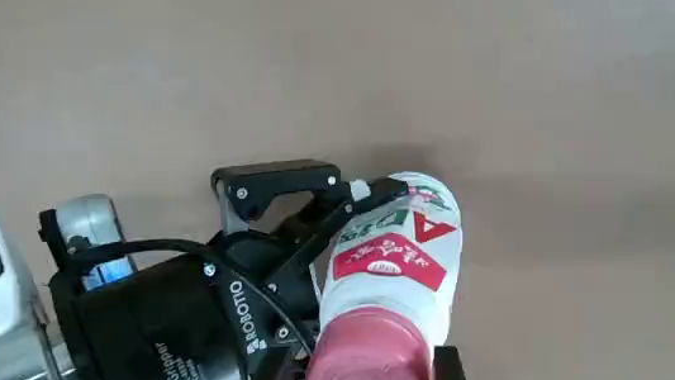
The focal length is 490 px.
(1) To crop the red-and-pink label at (399,246) out of the photo while keeping the pink cap at (365,376), which edge should you trim from: bottom or top?
Options: top | bottom
Solution: top
(2) If you convert top-origin pixel y to y-up coordinates using y' = height - y, which has the smaller y', the red-and-pink label at (399,246) or the pink cap at (365,376)?
Options: the red-and-pink label | the pink cap
Solution: the pink cap
